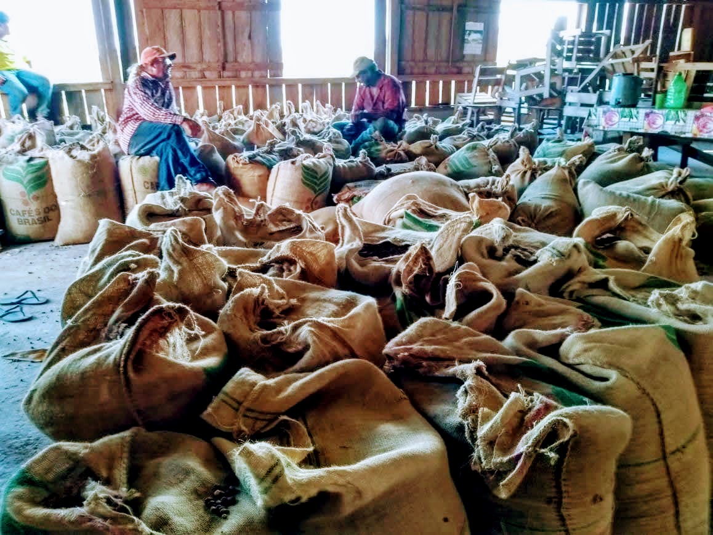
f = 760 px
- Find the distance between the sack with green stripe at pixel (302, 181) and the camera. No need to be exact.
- 460 centimeters
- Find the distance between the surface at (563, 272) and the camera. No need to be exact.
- 292 centimeters
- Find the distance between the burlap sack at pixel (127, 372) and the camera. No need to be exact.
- 250 centimeters
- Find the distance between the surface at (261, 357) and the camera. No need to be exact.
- 267 centimeters
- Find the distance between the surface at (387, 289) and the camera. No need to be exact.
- 305 centimeters
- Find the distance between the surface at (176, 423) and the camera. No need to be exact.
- 257 centimeters
